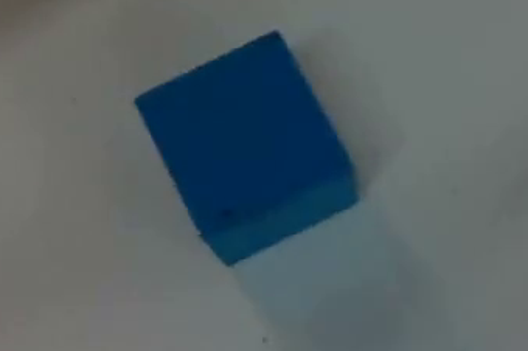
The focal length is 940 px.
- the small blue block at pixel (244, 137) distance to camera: 10.6 inches
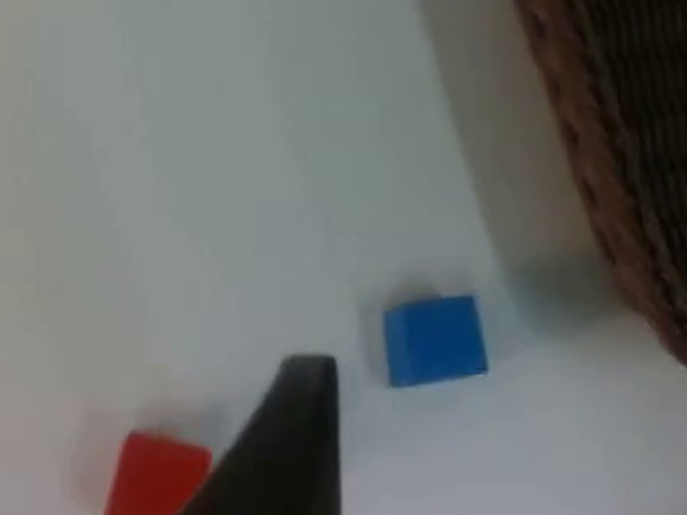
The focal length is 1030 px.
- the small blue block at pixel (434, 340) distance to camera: 14.4 inches
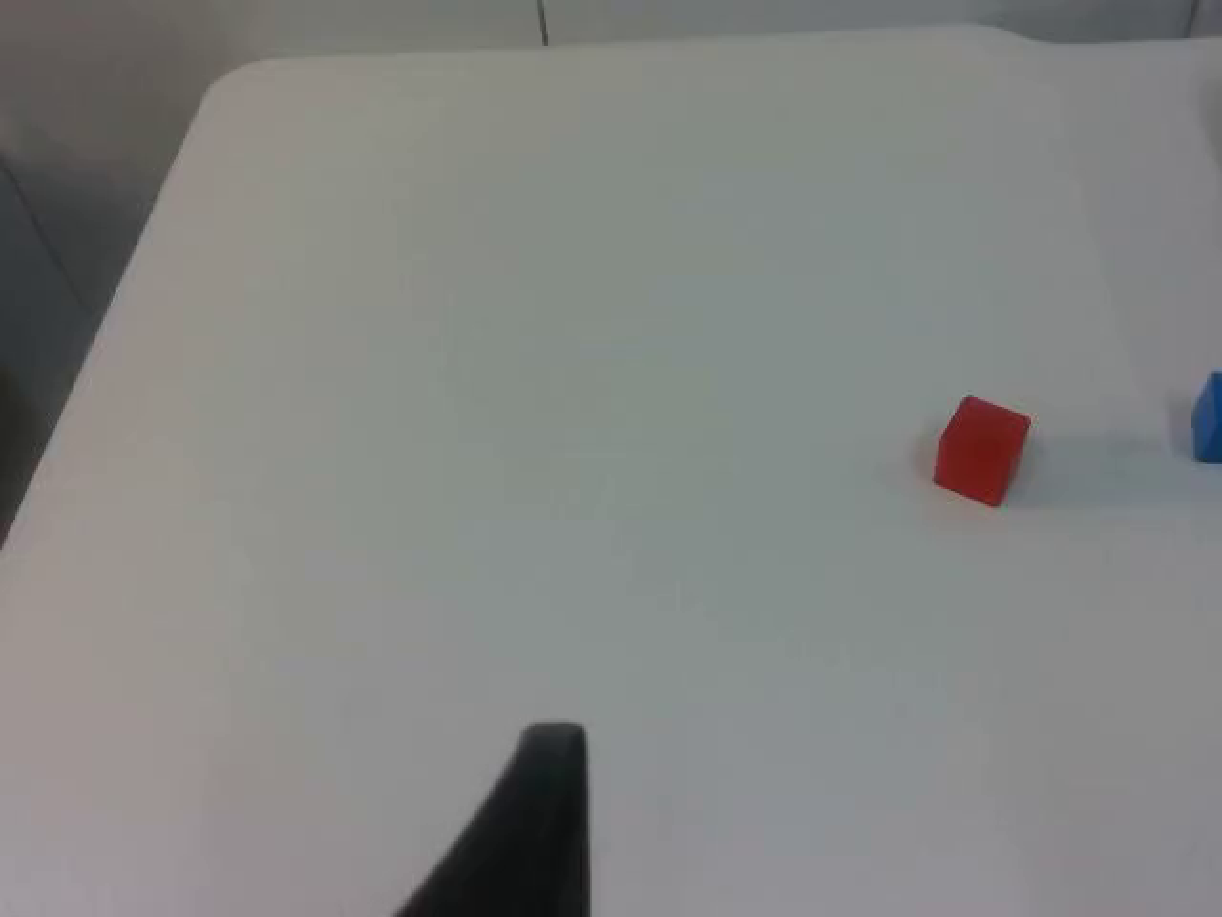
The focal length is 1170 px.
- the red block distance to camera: 18.8 inches
